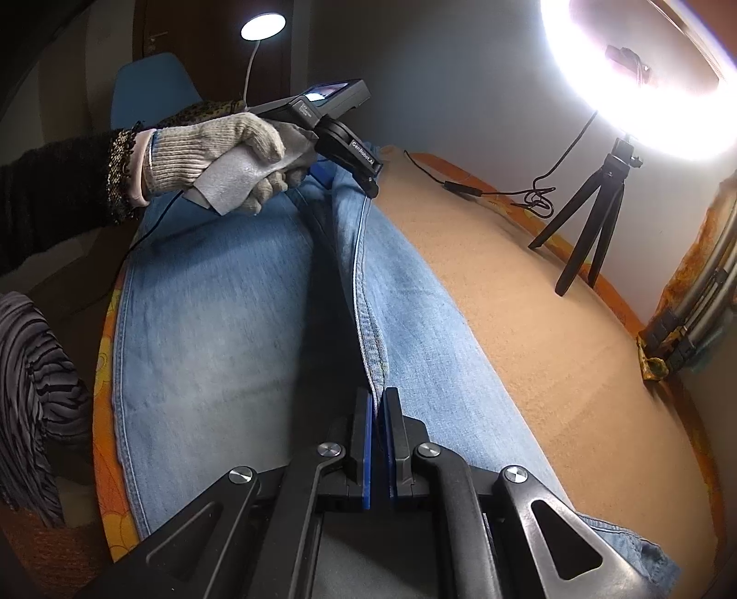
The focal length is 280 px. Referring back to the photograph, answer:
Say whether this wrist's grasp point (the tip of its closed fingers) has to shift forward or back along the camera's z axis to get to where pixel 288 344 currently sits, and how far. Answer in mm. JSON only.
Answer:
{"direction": "forward", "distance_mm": 76}

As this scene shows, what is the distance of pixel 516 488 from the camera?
58mm

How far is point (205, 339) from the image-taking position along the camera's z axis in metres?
0.202

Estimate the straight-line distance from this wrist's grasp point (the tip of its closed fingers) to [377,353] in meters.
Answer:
0.021

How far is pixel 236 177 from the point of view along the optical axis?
17.1cm

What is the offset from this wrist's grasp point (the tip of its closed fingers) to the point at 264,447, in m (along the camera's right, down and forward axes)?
(-0.064, 0.044, 0.026)

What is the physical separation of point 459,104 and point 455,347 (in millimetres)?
568

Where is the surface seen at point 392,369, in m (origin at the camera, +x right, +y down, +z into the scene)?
(0.013, 0.026, 0.142)

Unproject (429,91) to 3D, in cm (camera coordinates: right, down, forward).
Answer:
(15.1, -53.2, 49.7)

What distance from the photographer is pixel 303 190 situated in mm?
332

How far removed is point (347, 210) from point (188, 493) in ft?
0.797

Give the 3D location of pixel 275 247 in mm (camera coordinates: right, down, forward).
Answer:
(-93, -73, 275)

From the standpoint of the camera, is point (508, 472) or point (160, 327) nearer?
point (508, 472)

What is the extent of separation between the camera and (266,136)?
0.157 m

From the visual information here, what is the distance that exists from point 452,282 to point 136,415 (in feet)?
1.047

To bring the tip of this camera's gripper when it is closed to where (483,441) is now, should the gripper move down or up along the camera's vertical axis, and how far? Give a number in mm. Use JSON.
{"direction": "down", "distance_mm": 23}

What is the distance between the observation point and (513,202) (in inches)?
17.21

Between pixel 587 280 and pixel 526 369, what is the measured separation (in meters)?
0.221

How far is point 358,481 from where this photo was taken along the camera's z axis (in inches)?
2.75

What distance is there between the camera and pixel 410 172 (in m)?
0.461

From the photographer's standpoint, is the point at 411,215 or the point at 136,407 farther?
the point at 411,215

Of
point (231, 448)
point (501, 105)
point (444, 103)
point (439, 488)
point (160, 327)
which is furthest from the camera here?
point (444, 103)

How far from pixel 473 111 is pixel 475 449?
1.945 ft

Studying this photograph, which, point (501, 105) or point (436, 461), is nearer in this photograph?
point (436, 461)

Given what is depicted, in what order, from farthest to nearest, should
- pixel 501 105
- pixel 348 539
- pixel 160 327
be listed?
pixel 501 105, pixel 160 327, pixel 348 539

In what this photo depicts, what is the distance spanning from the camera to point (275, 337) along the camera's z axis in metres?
0.208

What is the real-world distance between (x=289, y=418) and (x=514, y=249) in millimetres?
346
